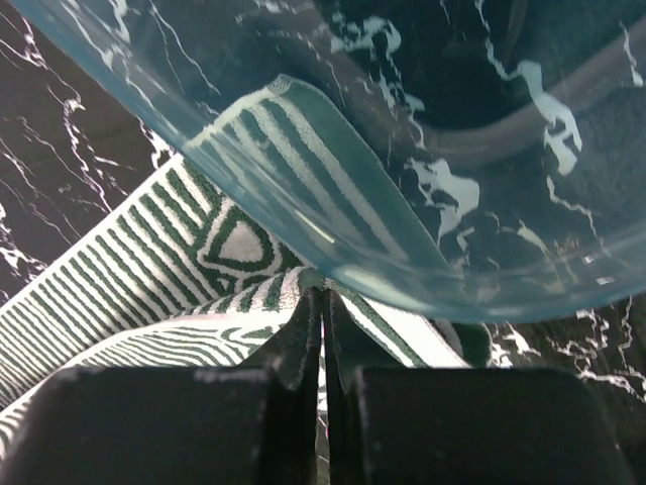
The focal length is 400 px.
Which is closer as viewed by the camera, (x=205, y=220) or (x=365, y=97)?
(x=365, y=97)

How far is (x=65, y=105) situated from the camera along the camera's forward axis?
9.44 inches

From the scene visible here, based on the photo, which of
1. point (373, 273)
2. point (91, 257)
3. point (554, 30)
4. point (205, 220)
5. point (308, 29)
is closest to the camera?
point (554, 30)

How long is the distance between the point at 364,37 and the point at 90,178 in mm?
204

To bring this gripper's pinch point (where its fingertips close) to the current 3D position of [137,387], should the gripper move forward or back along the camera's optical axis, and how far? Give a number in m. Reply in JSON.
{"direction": "back", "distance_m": 0.116}

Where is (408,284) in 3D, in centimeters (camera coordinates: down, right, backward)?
(2.1, 4.6, -22.4)

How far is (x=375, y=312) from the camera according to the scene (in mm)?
231

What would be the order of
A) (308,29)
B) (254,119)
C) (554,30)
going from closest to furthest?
1. (554,30)
2. (308,29)
3. (254,119)

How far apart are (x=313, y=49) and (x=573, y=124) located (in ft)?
0.384

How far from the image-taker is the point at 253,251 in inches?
9.88

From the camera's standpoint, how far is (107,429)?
3.1cm

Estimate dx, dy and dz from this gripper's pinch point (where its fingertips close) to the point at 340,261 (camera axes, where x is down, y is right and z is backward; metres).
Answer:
(-0.011, 0.010, -0.080)

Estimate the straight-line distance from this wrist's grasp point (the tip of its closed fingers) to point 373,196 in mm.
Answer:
78

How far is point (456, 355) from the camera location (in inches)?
9.32

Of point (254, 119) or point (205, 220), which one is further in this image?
point (205, 220)

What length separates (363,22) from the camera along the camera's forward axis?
16.8cm

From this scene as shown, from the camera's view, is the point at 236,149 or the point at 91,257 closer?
the point at 236,149

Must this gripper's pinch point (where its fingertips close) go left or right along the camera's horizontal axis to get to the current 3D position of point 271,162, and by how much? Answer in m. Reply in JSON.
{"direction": "left", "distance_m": 0.029}

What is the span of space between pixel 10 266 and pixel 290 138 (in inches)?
12.16

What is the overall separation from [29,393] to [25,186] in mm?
304

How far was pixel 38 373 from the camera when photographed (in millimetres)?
433

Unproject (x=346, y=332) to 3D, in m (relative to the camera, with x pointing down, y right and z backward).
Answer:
(0.022, 0.005, -0.099)

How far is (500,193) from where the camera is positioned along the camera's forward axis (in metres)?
0.186

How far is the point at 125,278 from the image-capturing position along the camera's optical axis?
302mm

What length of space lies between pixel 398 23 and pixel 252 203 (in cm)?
12.1

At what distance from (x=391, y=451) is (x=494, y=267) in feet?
0.637

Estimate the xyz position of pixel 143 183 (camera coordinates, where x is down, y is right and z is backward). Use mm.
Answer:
(-41, -117, -251)
